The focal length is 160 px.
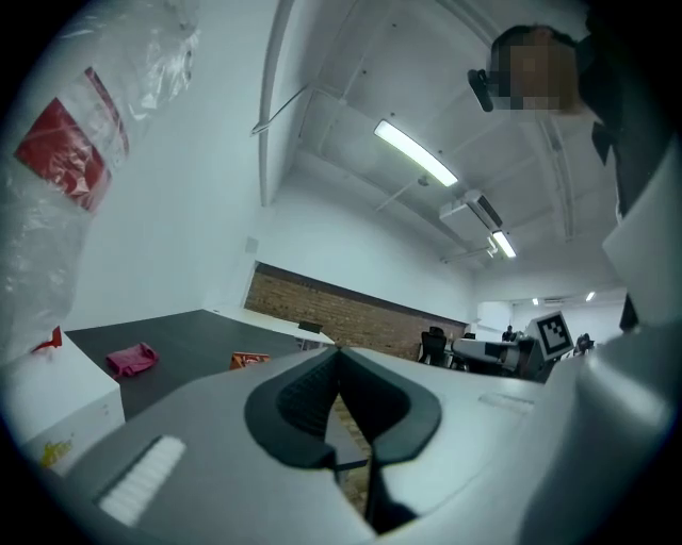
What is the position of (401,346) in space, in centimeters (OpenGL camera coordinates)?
(122.6, -144.3, -274.8)

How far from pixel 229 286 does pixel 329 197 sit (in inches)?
79.04

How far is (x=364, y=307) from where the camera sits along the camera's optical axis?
8.513ft

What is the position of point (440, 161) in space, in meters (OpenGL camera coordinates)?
(1.154, 1.213, -1.390)

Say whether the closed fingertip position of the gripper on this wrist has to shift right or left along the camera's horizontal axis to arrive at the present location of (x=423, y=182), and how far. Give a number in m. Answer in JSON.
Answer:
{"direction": "right", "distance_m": 1.101}

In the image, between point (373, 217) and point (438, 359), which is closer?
point (438, 359)

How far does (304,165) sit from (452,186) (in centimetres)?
236.2

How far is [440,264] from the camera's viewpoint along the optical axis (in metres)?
3.32

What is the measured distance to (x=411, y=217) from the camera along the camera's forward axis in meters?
2.82

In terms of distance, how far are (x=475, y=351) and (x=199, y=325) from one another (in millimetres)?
1098

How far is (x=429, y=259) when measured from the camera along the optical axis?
3.20 m

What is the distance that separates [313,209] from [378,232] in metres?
1.21

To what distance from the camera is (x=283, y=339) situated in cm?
107.9

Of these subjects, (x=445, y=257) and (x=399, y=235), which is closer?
(x=399, y=235)

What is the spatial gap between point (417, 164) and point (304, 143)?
1644 mm

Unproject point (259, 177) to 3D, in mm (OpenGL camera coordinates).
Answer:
(-762, 929, -1376)

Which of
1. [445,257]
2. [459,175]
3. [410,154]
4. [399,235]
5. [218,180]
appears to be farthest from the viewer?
[445,257]

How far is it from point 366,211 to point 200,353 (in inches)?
113.41

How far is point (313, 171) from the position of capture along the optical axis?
2.39m

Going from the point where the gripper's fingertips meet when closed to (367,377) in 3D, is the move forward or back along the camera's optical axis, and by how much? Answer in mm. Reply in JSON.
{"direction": "back", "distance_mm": 35}

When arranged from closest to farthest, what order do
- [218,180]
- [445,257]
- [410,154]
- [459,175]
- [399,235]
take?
[218,180] < [410,154] < [459,175] < [399,235] < [445,257]

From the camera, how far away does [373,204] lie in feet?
9.27

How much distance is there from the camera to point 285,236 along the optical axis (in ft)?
7.16

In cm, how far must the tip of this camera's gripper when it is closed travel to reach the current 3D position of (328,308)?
232.7

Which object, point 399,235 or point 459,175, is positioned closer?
point 459,175

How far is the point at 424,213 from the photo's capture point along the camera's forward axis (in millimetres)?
2753

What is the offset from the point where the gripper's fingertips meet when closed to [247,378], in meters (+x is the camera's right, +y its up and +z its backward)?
(-0.048, 0.004, 0.051)
